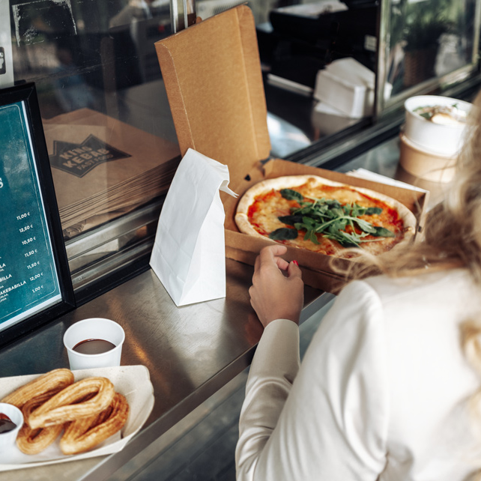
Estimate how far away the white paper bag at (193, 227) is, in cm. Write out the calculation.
Edges: (195, 150), (177, 306)
Actual size ≈ 31.7 cm
Size in the image = √((195 - 177)² + (306 - 150)²) = 157 px
Focal length ≈ 550 px
Distance = focal length · actual size / size in the image = 550 · 31.7 / 157 = 111.1 cm
